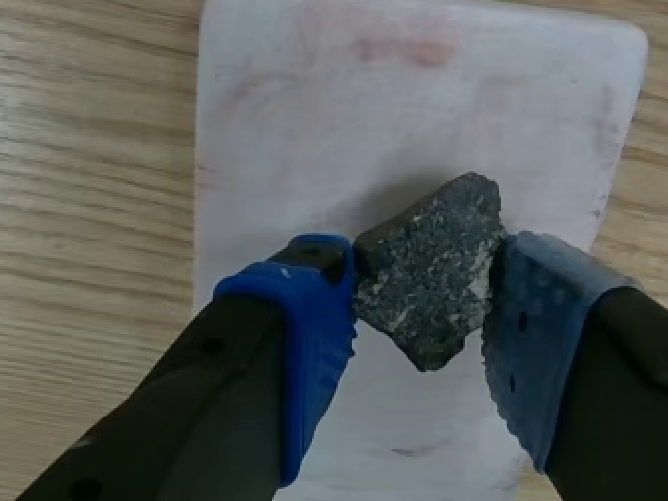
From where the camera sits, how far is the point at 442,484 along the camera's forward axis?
0.157 m

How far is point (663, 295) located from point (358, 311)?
0.185ft

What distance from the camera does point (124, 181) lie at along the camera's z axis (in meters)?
0.139

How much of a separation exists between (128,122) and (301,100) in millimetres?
34

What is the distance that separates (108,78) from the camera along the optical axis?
0.425 ft

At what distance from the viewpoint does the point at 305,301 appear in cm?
11.3

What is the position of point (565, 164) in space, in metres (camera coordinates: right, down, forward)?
(0.036, -0.013, 0.122)

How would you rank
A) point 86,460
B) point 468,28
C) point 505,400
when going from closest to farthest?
point 86,460, point 468,28, point 505,400

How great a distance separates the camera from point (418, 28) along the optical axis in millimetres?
111

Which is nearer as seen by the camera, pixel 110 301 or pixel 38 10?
pixel 38 10

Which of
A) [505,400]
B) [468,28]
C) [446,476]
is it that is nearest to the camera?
[468,28]

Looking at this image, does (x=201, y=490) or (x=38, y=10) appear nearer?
(x=201, y=490)

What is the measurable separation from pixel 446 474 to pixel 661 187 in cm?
6.8

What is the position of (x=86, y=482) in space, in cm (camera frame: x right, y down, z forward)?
(-2.4, 2.2, 7.5)

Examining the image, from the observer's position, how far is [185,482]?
0.080 m

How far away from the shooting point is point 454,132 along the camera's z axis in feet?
0.389

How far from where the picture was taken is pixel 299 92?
117mm

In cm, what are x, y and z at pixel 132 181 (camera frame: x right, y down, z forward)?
(-3.6, -1.2, 13.9)

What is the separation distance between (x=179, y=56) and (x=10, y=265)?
5.5 centimetres

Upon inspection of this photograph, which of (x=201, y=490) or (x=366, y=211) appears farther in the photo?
(x=366, y=211)

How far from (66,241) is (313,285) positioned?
56 millimetres

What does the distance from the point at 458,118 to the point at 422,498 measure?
8.1cm

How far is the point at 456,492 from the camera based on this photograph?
0.158m
